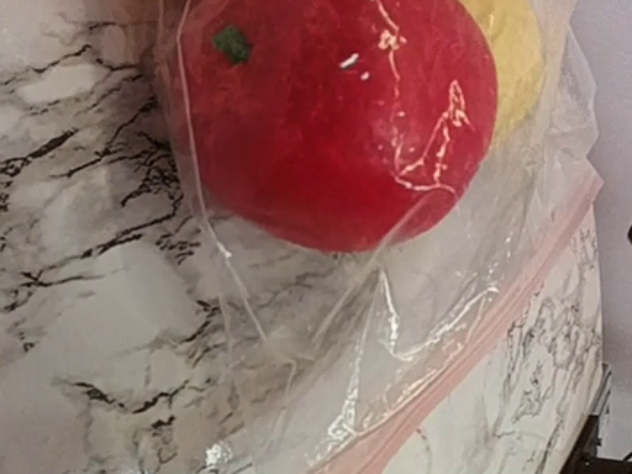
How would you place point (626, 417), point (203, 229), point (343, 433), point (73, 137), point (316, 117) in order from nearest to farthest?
1. point (316, 117)
2. point (73, 137)
3. point (203, 229)
4. point (343, 433)
5. point (626, 417)

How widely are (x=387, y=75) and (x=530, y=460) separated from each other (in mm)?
342

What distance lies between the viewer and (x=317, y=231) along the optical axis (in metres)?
0.098

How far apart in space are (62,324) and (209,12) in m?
0.075

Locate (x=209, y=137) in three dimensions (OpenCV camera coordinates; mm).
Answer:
(-21, -20, 95)

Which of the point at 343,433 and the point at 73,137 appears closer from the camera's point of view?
the point at 73,137

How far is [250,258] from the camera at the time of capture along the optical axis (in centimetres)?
14.2

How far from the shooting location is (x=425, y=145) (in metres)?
0.088

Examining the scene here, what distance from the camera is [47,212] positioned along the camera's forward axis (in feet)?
0.328

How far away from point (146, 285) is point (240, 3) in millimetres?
70

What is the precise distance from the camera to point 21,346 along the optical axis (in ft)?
0.301

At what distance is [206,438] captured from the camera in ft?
0.408

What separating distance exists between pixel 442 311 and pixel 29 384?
0.562ft

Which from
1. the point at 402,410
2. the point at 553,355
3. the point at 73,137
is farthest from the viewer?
the point at 553,355

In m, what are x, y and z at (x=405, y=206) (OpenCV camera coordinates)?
(0.017, -0.006, 0.094)

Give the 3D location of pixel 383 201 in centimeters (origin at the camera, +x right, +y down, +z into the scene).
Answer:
(1.2, -0.7, 9.1)

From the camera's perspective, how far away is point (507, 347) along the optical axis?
28.3 cm

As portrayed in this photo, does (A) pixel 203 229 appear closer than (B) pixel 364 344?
Yes

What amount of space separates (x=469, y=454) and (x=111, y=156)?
23.0cm

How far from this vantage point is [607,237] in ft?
1.803

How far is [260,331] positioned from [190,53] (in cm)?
8.2

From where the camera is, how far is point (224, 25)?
0.090 meters

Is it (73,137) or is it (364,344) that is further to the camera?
(364,344)
